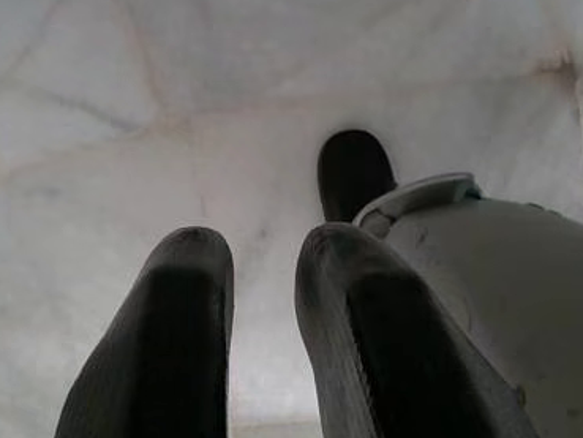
Q1. depth of the surface at (x=191, y=198)
Reply in plain English.
A1. I'd say 666 mm.

Q2. Which is nearer to the camera, would you say: the surface at (x=120, y=128) or the surface at (x=95, y=362)? Reply in plain English.
A2. The nearer one is the surface at (x=95, y=362).

Q3. the camera and the surface at (x=62, y=282) more than 400 mm apart?
A3. Yep

Q4. Find the depth of the surface at (x=33, y=181). Reply in plain English.
A4. It's 669 mm away.

Q5. From this vantage point, how far off is the surface at (x=182, y=46)? Reply in plain English.
A5. Looks like 649 mm.

Q6. From the surface at (x=182, y=46), how far is the surface at (x=191, y=198)? Reply in plain English.
A6. That's roughly 158 mm.

Q7. what depth is the surface at (x=15, y=386) at
Reply in plain English.
A7. That's 695 mm.

